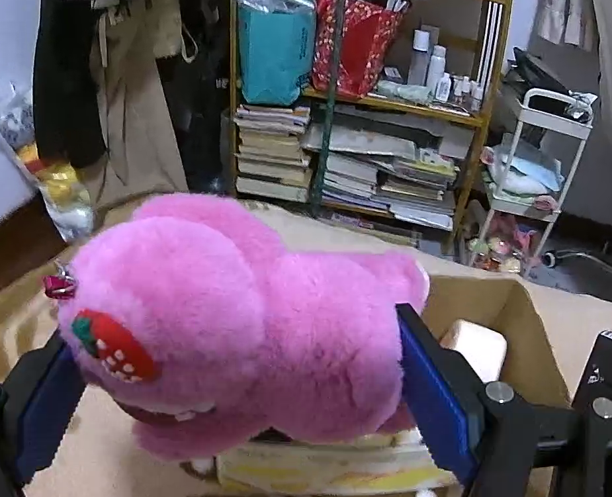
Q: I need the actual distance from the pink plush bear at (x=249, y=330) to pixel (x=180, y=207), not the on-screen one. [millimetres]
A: 40 mm
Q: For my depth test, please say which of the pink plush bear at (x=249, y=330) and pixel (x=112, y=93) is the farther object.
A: pixel (x=112, y=93)
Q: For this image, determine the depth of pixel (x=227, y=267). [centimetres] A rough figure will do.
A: 9 cm
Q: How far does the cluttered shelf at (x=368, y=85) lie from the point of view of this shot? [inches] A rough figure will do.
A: 38 in
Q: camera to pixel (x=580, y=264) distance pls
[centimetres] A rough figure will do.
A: 119 cm
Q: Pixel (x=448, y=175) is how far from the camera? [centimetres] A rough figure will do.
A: 108 cm
